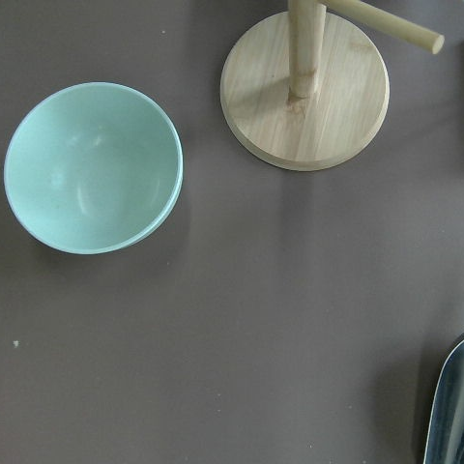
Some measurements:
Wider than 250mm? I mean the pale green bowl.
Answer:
No.
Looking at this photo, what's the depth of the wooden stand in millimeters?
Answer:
359
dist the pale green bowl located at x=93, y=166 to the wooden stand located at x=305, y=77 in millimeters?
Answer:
195
